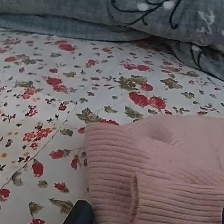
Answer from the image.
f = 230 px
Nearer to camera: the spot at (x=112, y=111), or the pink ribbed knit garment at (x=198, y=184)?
I'd say the pink ribbed knit garment at (x=198, y=184).
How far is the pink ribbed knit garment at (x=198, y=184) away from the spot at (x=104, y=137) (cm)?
6.3 cm
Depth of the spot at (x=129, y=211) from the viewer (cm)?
About 10.2 cm from the camera.
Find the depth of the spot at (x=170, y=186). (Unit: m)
Its depth is about 0.109 m.
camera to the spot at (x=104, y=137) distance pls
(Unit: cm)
I'd say 14.0 cm.
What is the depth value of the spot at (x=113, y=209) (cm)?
About 10.7 cm from the camera.
